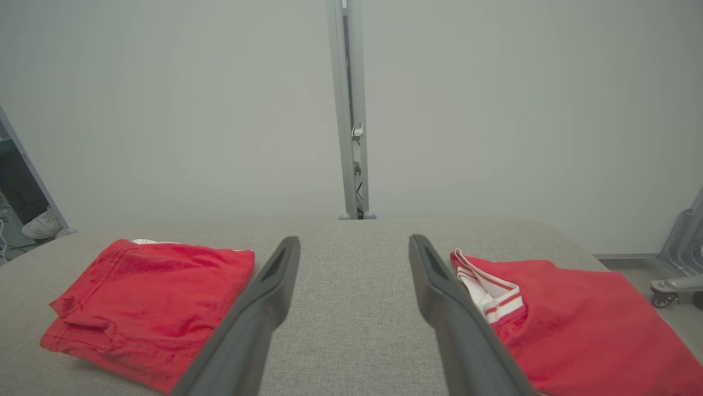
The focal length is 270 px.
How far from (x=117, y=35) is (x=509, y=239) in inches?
39.30

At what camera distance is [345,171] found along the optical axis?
2.591 feet

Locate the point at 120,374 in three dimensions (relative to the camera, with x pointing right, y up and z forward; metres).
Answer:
(-0.210, -0.142, 0.239)

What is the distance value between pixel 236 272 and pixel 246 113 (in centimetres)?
53.9

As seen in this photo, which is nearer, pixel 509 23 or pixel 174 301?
pixel 174 301

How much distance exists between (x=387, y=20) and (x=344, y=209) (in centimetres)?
49.6

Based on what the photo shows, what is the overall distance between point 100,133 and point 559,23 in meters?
1.23

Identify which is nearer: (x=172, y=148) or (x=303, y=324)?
(x=303, y=324)

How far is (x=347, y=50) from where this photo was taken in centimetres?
66.3

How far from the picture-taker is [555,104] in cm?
66.3

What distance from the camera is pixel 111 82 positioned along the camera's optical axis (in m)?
0.70

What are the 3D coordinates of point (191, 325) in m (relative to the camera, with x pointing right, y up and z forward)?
(-0.159, -0.107, 0.271)

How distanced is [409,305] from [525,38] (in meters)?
0.68

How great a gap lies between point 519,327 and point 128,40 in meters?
0.98

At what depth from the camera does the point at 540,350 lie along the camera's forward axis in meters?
0.21

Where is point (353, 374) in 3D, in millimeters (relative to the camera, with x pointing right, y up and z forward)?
(4, -142, 245)

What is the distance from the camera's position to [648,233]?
80.3cm

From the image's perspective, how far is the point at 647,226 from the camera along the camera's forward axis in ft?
2.60

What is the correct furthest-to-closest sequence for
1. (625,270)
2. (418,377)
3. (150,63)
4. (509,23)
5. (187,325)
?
(625,270)
(150,63)
(509,23)
(187,325)
(418,377)

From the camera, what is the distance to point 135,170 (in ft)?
2.67

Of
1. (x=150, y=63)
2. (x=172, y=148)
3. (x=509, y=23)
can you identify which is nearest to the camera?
(x=509, y=23)

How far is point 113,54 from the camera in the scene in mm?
669
